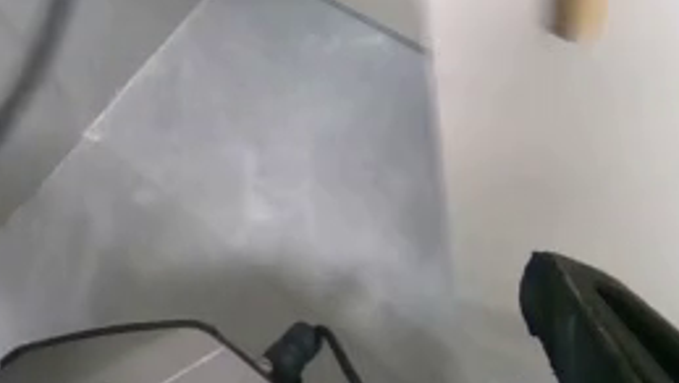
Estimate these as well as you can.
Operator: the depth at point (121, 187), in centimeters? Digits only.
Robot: 90.0
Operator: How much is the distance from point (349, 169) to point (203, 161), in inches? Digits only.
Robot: 6.1
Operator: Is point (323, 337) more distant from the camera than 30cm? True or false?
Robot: True.
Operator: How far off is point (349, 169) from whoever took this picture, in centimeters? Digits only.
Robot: 84.6
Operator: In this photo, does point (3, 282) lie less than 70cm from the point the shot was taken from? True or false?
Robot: False.
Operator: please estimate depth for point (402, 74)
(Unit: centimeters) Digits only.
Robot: 86.5
